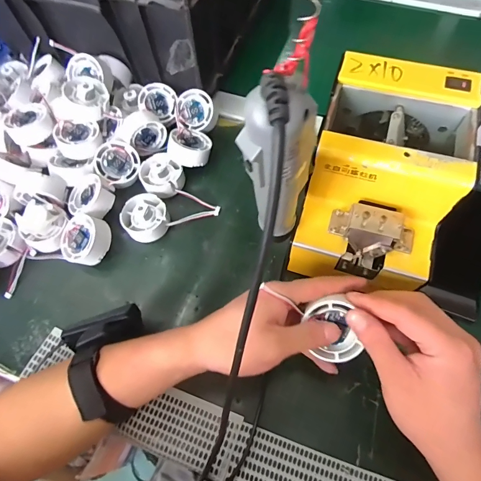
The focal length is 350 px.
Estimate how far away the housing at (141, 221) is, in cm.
41.5
